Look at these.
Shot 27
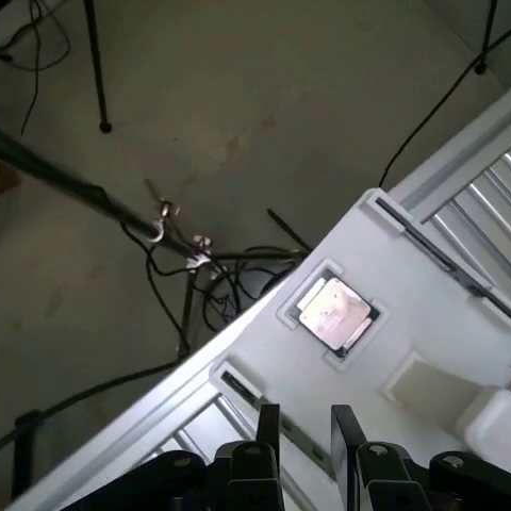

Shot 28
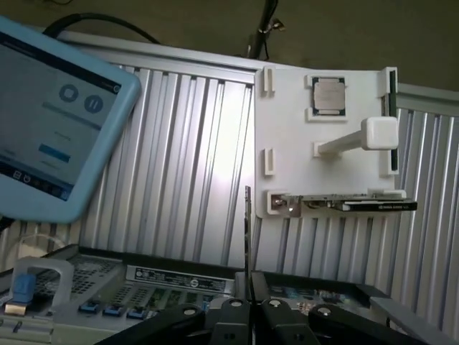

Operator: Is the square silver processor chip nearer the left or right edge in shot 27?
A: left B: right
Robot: B
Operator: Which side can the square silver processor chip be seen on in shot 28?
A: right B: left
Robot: A
